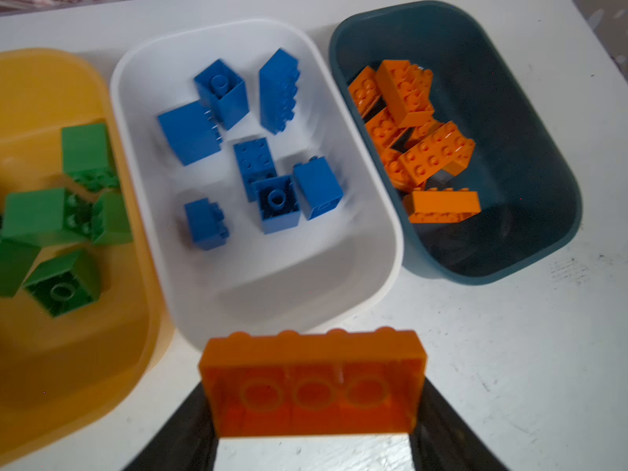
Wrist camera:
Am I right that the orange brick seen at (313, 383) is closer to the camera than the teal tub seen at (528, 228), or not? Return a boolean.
True

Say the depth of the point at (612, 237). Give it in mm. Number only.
296

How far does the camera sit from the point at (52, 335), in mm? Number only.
205

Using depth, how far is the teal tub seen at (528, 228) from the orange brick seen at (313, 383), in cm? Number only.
27.3

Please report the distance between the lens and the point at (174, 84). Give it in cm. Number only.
23.5

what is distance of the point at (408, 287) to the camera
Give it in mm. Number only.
252

